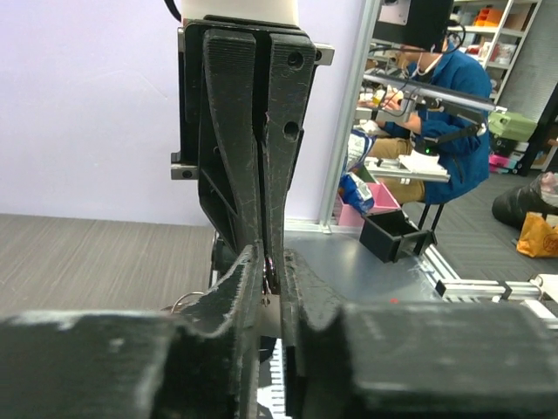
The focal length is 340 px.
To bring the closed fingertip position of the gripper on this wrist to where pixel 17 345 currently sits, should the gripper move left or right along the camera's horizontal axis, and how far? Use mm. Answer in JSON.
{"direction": "left", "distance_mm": 22}

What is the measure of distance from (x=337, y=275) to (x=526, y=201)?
2.797 meters

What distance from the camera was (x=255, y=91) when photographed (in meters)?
0.163

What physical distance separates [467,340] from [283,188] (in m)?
0.136

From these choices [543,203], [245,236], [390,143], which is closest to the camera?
[245,236]

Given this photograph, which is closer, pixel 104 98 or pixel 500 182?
pixel 104 98

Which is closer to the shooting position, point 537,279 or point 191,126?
point 191,126

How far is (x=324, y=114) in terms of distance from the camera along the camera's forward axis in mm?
827

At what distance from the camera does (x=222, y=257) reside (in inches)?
23.69

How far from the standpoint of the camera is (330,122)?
0.839 meters

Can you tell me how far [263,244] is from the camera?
0.164 metres

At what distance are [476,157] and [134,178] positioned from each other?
1.372 meters

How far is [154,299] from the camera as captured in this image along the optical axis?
25.29 inches

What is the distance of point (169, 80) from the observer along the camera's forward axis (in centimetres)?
74.9

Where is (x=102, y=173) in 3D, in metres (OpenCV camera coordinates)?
(-0.433, -0.093, 0.830)

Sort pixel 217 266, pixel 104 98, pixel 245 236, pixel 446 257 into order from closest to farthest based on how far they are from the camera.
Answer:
pixel 245 236 < pixel 217 266 < pixel 104 98 < pixel 446 257

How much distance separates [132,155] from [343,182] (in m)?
0.544

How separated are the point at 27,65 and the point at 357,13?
0.701 meters

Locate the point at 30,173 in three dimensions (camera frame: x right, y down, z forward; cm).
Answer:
(-59.6, -9.1, 81.0)

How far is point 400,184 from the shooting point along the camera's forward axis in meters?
1.441

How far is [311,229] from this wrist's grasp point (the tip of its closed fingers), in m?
0.799

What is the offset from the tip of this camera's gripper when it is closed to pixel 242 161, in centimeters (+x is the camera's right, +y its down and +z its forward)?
(-1.4, -4.2, 1.2)

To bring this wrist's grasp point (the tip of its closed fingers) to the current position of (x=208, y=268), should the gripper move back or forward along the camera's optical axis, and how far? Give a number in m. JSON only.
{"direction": "forward", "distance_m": 0.593}

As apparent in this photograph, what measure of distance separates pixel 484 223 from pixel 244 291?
342.6cm

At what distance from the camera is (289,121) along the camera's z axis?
16.6cm

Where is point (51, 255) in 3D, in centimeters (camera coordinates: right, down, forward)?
(-48.3, 9.3, 71.4)

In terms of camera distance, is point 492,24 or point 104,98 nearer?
point 104,98
